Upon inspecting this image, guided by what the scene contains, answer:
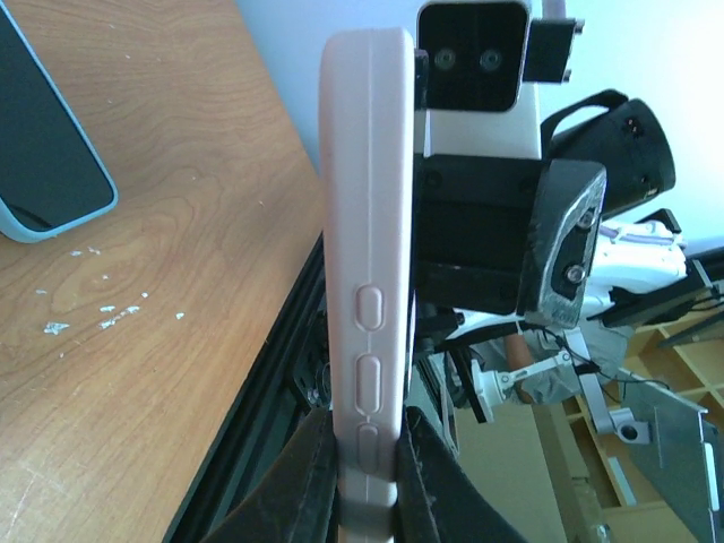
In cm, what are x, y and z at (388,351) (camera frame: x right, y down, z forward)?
(0.5, 1.2, 6.9)

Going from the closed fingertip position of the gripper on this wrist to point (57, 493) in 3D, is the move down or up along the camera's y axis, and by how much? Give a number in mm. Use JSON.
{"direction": "down", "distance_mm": 66}

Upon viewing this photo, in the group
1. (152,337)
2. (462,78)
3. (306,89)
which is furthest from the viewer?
(306,89)

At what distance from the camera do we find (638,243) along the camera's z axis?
0.391 m

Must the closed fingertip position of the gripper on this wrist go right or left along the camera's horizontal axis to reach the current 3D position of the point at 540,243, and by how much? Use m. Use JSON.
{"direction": "right", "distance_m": 0.051}

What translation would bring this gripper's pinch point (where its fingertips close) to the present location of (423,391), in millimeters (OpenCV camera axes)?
(127, 199, 773)

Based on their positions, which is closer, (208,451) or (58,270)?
(58,270)

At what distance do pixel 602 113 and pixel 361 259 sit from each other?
9.65 inches

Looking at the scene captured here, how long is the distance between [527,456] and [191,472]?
364.4cm

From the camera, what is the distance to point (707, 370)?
3.771 metres

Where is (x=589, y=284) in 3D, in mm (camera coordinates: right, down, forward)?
(212, 11, 403)

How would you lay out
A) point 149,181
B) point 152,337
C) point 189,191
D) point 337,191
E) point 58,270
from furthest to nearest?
point 189,191
point 149,181
point 152,337
point 58,270
point 337,191

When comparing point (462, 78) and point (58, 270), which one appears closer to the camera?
point (462, 78)

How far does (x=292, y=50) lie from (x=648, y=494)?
386.6 cm

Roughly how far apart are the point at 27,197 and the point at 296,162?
1.427ft

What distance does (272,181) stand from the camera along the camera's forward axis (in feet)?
1.737

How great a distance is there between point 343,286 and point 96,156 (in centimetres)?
26.6

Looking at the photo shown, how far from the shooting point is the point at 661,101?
24.64 inches

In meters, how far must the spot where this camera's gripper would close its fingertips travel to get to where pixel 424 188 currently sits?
0.125

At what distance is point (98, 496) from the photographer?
0.218 metres

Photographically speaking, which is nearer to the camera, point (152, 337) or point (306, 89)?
point (152, 337)

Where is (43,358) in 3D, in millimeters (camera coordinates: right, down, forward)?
(-153, 41, 213)

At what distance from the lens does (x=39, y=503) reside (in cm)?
19.2

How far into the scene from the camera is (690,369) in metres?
3.861

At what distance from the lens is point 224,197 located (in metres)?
0.417

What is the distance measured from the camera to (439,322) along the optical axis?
42.6 centimetres

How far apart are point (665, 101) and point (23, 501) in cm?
80.5
